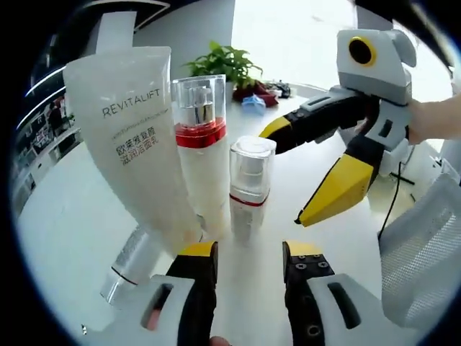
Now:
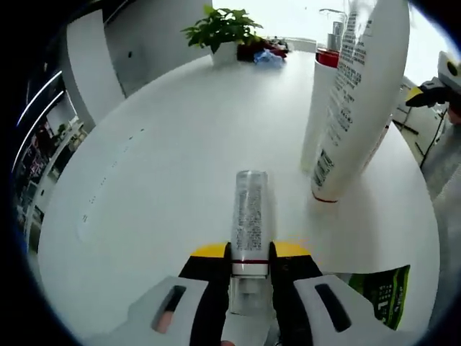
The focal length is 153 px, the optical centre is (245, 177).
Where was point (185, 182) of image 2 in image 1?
[120, 211]
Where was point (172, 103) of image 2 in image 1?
hidden
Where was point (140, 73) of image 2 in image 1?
hidden
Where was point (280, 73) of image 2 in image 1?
[257, 121]
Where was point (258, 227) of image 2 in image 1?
[128, 255]
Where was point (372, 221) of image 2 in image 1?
[244, 298]
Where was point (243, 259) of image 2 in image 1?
[114, 268]
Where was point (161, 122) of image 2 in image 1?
hidden
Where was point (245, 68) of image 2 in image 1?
[230, 112]
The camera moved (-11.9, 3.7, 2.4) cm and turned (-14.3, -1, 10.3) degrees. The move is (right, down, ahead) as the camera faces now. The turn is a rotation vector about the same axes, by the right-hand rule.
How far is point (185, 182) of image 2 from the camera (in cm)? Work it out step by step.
Match in image 1: (120, 211)
Lens distortion: too large to triangulate
Estimated depth ≈ 17.5 cm
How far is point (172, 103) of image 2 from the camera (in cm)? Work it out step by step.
Match in image 1: hidden, so can't triangulate
Estimated depth ≈ 34.5 cm
